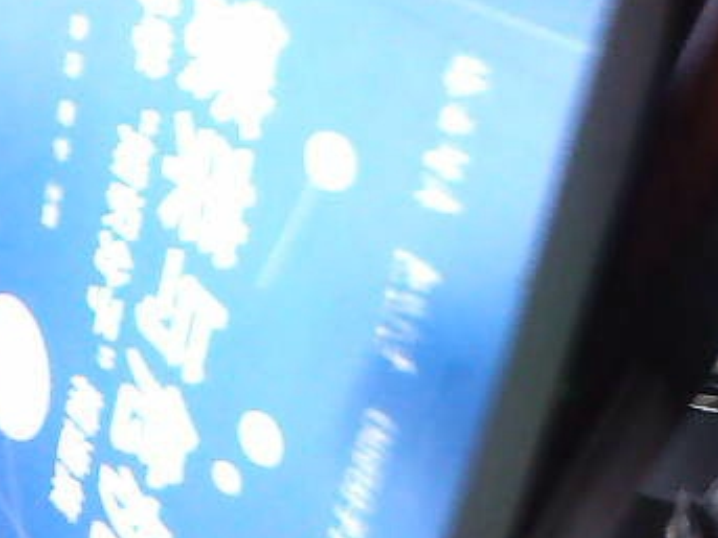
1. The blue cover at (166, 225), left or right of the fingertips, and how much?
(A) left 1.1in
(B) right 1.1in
(A)
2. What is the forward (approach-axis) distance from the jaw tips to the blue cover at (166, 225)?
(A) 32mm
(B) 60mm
(B)
